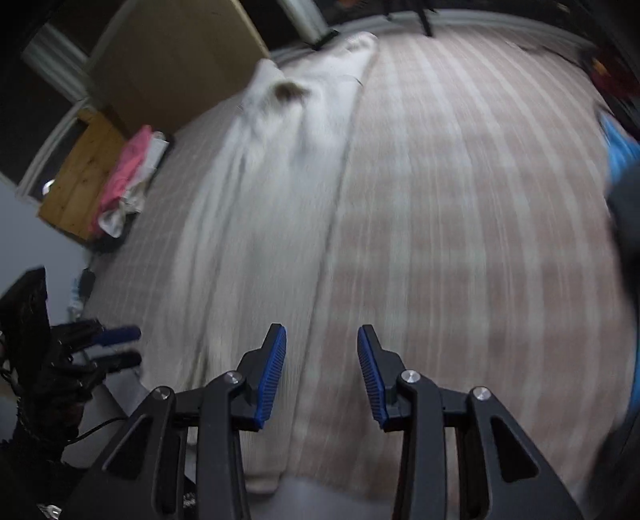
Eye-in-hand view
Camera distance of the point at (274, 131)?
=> Around 23.2 cm.
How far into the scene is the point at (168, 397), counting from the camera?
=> I'd say 6.0 cm.
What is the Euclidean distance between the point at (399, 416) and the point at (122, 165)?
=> The distance is about 57.0 cm.
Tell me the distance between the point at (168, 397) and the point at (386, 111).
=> Around 24.3 cm.
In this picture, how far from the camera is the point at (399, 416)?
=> About 6.4 cm.
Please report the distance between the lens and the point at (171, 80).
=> Roughly 39.7 cm from the viewpoint.
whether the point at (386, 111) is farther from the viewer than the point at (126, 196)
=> no
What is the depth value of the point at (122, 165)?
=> The camera is 35.4 cm from the point at (122, 165).
